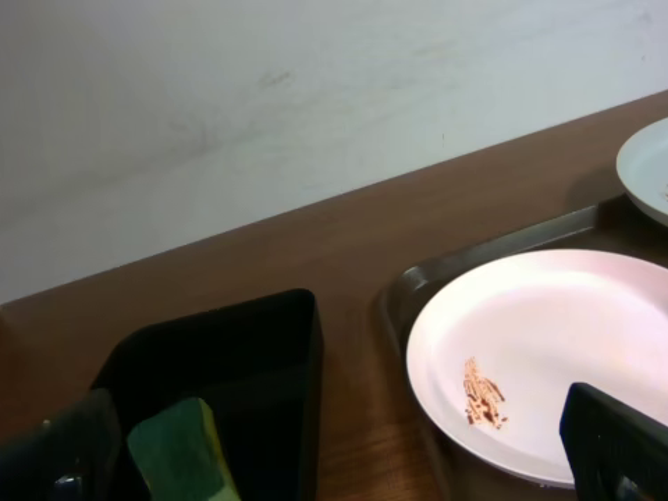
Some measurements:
closer one (the spot at pixel <446, 259>, the spot at pixel <638, 323>): The spot at pixel <638, 323>.
the spot at pixel <242, 387> camera range: 36 centimeters.
the spot at pixel <574, 272> distance from lens: 33 centimeters.
farther from viewpoint the spot at pixel <10, 112> vs the spot at pixel <198, 320>: The spot at pixel <10, 112>.
the spot at pixel <490, 38> distance from lens: 54 centimeters.
3D dist the spot at pixel <242, 387> to the spot at pixel <198, 320>: 7 centimeters.
